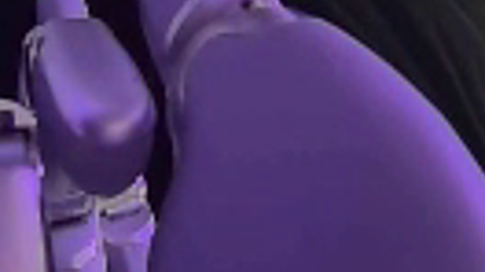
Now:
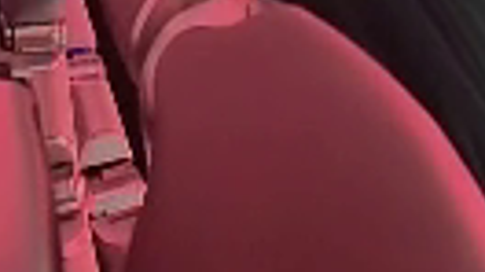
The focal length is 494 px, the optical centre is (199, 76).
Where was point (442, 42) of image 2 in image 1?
out of view
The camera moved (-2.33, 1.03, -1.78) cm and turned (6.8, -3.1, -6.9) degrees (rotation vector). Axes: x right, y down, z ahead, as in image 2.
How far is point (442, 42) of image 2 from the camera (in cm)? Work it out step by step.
Match in image 1: out of view, so can't triangulate
Depth: about 173.1 cm
